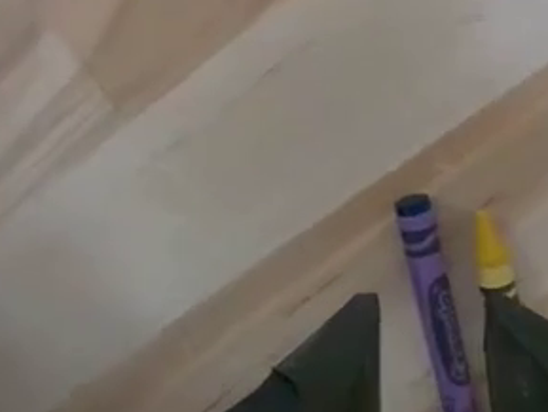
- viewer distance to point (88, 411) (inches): 7
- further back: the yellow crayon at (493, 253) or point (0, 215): point (0, 215)
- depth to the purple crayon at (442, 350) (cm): 14
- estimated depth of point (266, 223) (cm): 15
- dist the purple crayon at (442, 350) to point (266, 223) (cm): 5
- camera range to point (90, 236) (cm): 16
